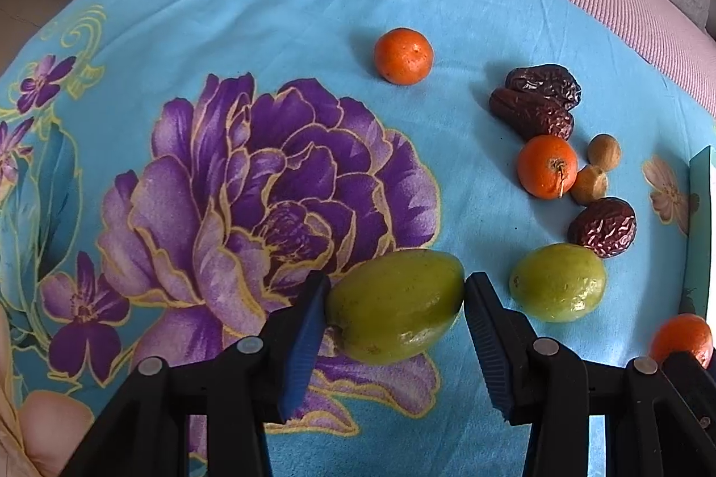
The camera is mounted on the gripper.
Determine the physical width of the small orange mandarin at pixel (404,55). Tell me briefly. Measured across, the small orange mandarin at pixel (404,55) comes to 0.036 meters.
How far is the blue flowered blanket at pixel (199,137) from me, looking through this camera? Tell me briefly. The blue flowered blanket at pixel (199,137) has a depth from the camera of 0.157 meters.
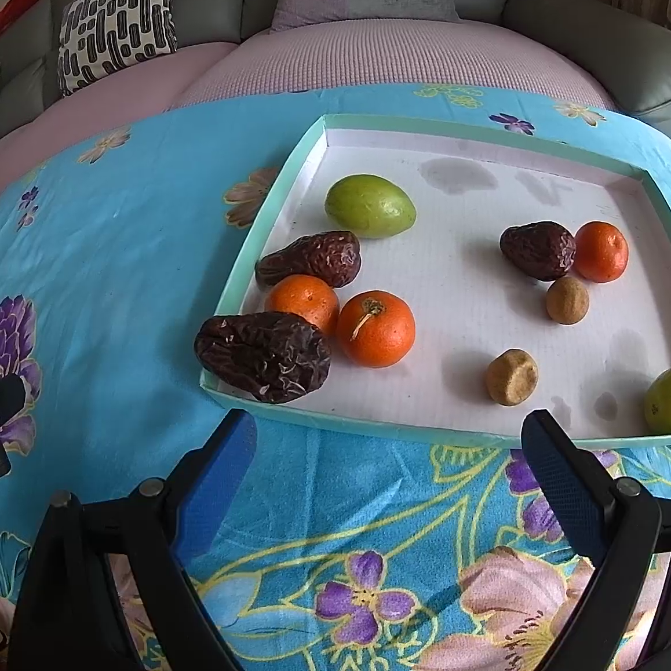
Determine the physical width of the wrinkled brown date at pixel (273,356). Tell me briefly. Measured across, the wrinkled brown date at pixel (273,356) comes to 0.035 meters.
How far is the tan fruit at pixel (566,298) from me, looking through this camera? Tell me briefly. The tan fruit at pixel (566,298) has a depth from the camera of 0.173 meters.
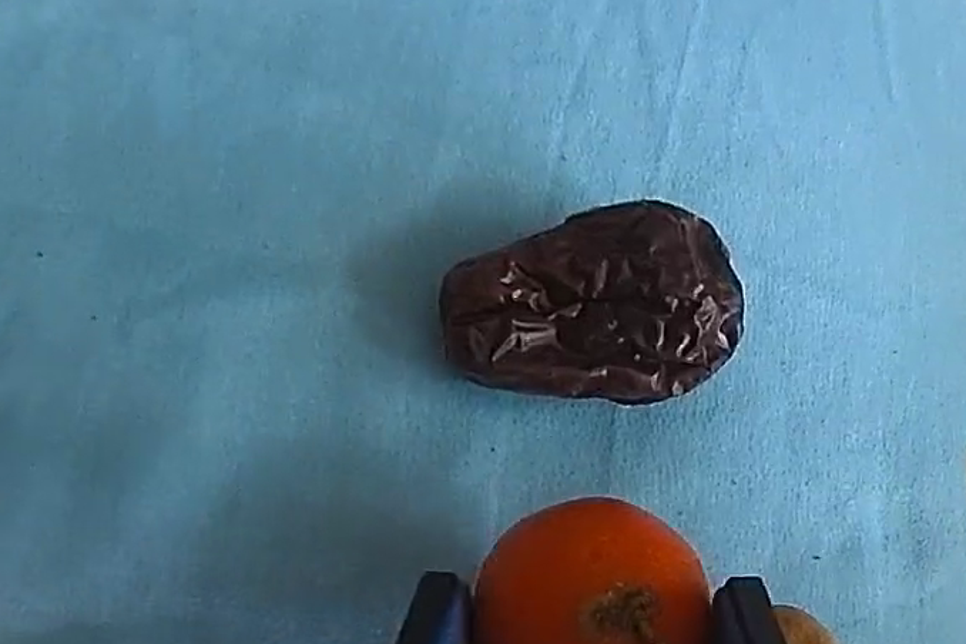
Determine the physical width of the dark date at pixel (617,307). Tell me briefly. Measured across, the dark date at pixel (617,307) comes to 0.033 meters.
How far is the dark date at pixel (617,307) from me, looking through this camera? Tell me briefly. The dark date at pixel (617,307) has a depth from the camera of 0.152 meters.
